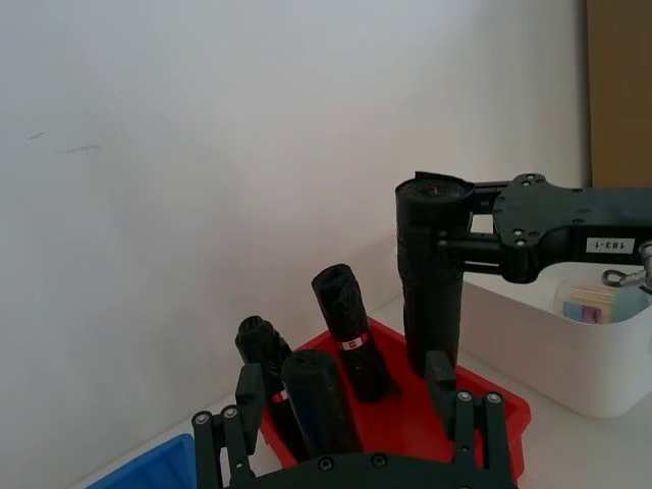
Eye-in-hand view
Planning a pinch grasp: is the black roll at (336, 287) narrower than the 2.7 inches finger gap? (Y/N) Y.
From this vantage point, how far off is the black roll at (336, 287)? 15.5 inches.
